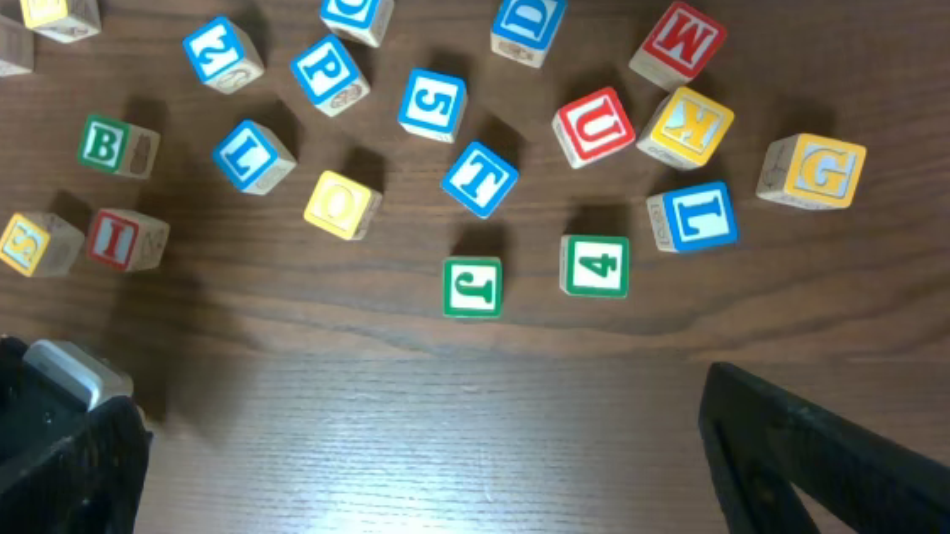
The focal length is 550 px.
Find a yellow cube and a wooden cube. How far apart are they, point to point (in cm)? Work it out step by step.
Yellow cube: at (682, 137), depth ≈ 27.1 cm
Wooden cube: at (61, 16), depth ≈ 32.6 cm
Offset in the image plane ≈ 35.3 cm
Depth offset = 32.6 − 27.1 = 5.5 cm
Total distance = √(offset in the image plane² + depth offset²) = √(35.3² + 5.5²) = 35.7 cm
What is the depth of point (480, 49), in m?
0.317
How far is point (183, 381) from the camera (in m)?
0.343
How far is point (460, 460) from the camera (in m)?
0.315
